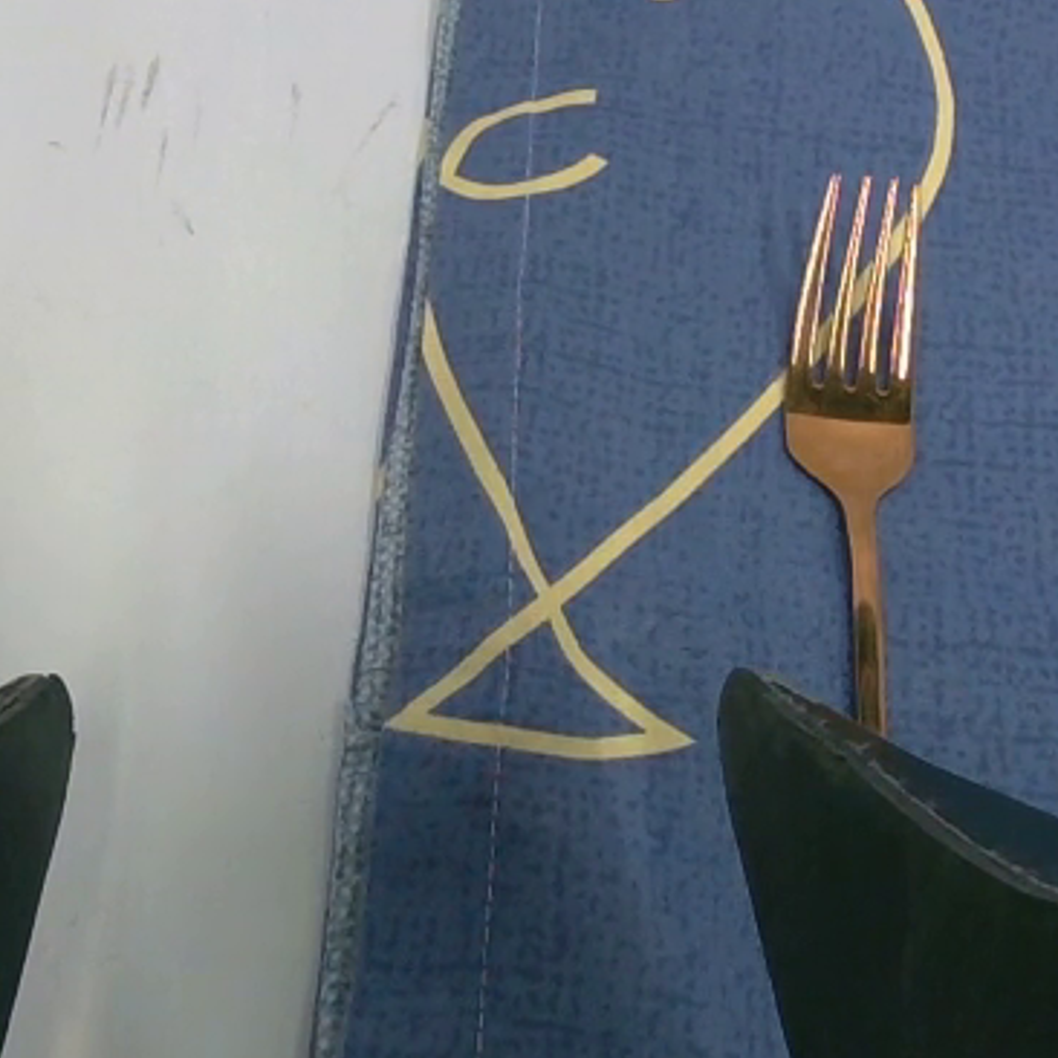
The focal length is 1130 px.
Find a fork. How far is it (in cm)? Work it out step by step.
Position in the image: (845, 406)
Edges: (791, 452), (912, 456)
Apparent size = √((912 - 791)² + (456 - 452)²) = 121 px
Physical size ≈ 2.2 cm
Distance = focal length · physical size / apparent size = 1130 · 2.2 / 121 = 20.5 cm
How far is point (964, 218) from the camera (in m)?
0.229
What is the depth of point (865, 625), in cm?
19.3
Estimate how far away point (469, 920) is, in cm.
17.4
